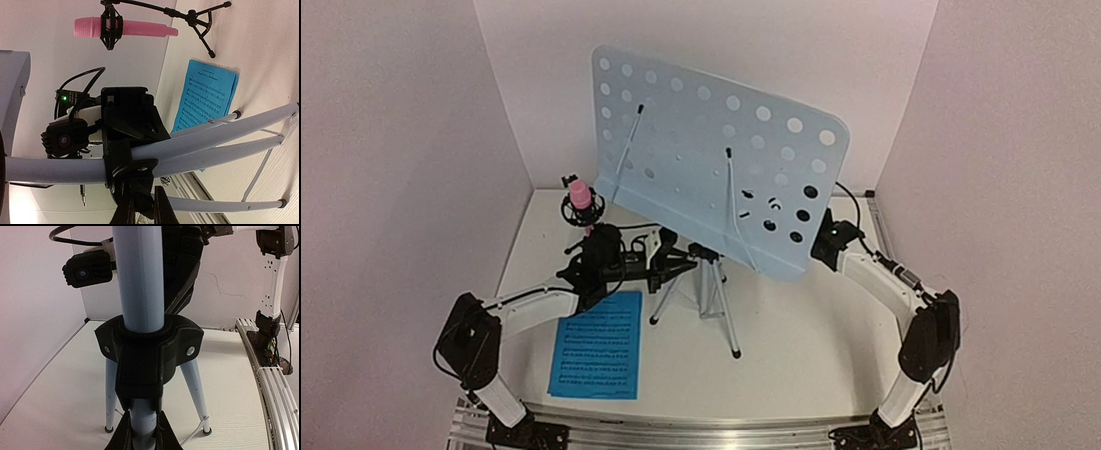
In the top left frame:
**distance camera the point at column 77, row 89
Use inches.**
24.8 in

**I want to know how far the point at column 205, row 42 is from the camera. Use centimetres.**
39.3 cm

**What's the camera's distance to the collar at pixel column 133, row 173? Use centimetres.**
9.5 cm

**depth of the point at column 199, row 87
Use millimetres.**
474 mm

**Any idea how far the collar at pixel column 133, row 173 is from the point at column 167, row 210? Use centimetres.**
3.5 cm

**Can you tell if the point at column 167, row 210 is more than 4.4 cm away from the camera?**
Yes

